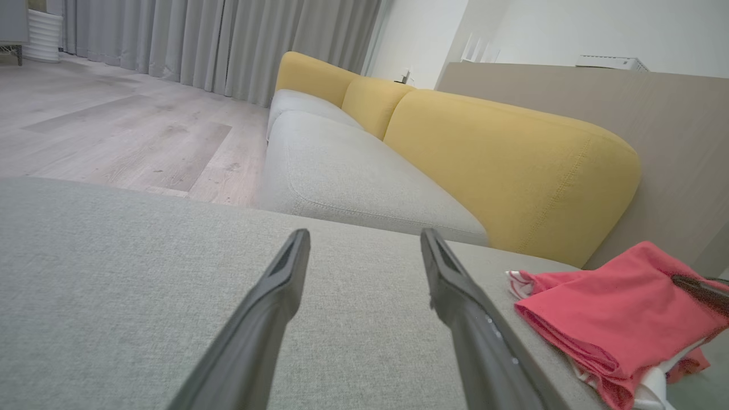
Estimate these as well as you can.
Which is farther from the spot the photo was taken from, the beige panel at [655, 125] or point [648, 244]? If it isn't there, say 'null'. The beige panel at [655, 125].
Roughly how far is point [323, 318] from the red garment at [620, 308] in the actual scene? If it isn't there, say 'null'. 317mm.
